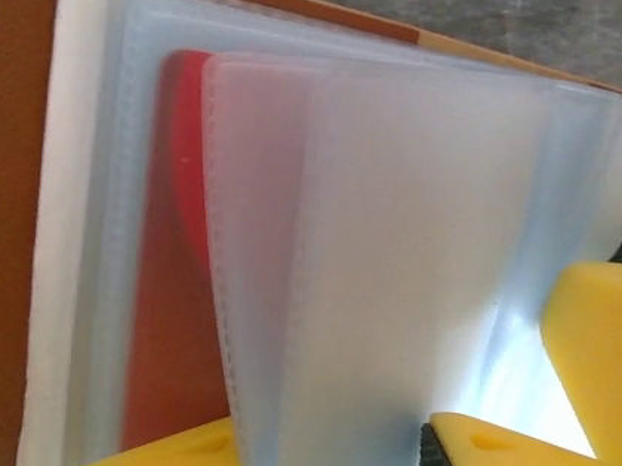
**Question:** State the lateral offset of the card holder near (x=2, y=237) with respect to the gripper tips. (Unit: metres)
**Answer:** Just about 0.044 m to the left.

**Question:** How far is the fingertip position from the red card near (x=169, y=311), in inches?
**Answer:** Distance is 1.4 in.

